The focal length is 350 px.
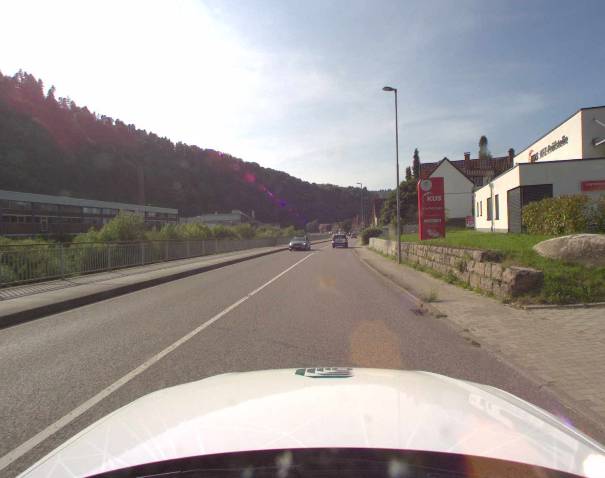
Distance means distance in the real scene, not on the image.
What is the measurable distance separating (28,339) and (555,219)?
45.8 ft

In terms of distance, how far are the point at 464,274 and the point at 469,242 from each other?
5.55ft

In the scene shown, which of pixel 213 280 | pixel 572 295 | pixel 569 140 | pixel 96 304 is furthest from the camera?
pixel 569 140

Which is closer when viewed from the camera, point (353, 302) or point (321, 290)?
point (353, 302)

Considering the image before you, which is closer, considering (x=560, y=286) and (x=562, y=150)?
(x=560, y=286)

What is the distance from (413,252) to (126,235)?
5086 cm

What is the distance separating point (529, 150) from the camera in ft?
84.2

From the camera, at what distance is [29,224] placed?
66.7 m

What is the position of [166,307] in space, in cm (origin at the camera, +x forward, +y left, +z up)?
(797, 297, -151)

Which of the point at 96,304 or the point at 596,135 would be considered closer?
the point at 96,304

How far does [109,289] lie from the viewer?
9849 millimetres

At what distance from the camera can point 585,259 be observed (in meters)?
6.58

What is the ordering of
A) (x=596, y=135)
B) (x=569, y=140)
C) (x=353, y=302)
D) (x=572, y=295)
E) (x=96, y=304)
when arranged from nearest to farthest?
(x=572, y=295), (x=353, y=302), (x=96, y=304), (x=596, y=135), (x=569, y=140)

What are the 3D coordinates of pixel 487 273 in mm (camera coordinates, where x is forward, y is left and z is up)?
(7571, -4101, -746)

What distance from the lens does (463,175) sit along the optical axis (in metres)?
42.3

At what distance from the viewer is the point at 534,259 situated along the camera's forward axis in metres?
7.23

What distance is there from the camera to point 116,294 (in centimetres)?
994

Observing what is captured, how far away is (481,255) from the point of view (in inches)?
319

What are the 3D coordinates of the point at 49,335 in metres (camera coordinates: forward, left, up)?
(5.92, 4.06, -1.54)

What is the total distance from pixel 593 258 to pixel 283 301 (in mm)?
6396

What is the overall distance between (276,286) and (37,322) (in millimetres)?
5695

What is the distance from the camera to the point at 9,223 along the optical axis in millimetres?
63024

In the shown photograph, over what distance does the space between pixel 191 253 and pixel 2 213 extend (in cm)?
5895
